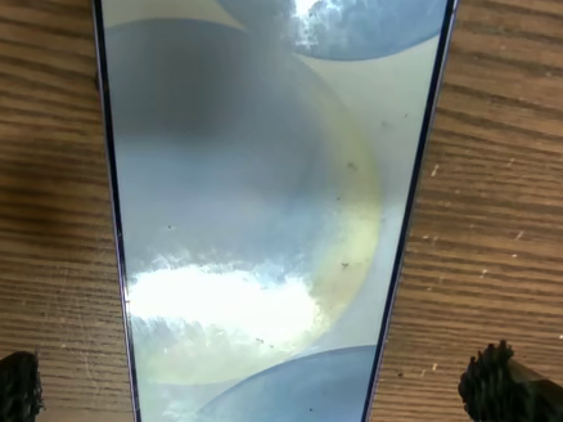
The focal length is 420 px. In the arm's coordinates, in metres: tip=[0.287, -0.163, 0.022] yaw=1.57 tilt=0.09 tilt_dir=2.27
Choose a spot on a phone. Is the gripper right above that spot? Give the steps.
Phone: pixel (270, 90)
Spot straight below the gripper: (232, 308)
Error right in the image ≈ 0.008 m
Error up in the image ≈ 0.060 m
Image right, in the arm's axes = (cos(yaw), sin(yaw)) = (cos(1.57), sin(1.57)) = (0.001, 1.000)
Image up, in the arm's axes = (-sin(yaw), cos(yaw)) = (-1.000, 0.001)
Move = error right × image right + error up × image up = 0.008 × (0.001, 1.000) + 0.060 × (-1.000, 0.001) = (-0.060, 0.008) m
New position = tip + move = (0.287, -0.163) + (-0.060, 0.008) = (0.227, -0.155) m
Length of the move = √((-0.060)² + 0.008²) = 0.061 m
Lined up (within 0.02 m)? 0.061 ≥ 0.02, so no
